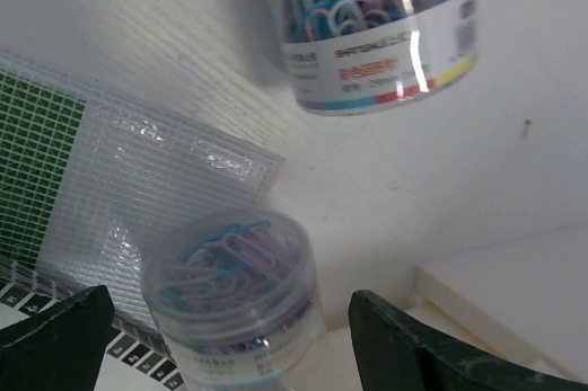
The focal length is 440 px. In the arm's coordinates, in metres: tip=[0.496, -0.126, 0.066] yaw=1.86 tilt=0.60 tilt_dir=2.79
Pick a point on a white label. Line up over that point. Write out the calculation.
White label: pixel (400, 60)
Where the gripper would land: (228, 297)
Gap right in the picture ~ 0.043 m
Gap up in the picture ~ 0.075 m
Picture right, in the arm's axes = (cos(yaw), sin(yaw)) = (cos(1.86), sin(1.86)) = (-0.285, 0.958)
Picture up, in the arm's axes = (-sin(yaw), cos(yaw)) = (-0.958, -0.285)
Move = gap right * picture right + gap up * picture up = 0.043 * (-0.285, 0.958) + 0.075 * (-0.958, -0.285) = (-0.084, 0.020) m
New position = tip + move = (0.496, -0.126) + (-0.084, 0.020) = (0.412, -0.106) m
Length of the move = sqrt((-0.084)**2 + 0.020**2) = 0.086 m
Lined up before moving (within 0.02 m)? 0.086 >= 0.02, so no
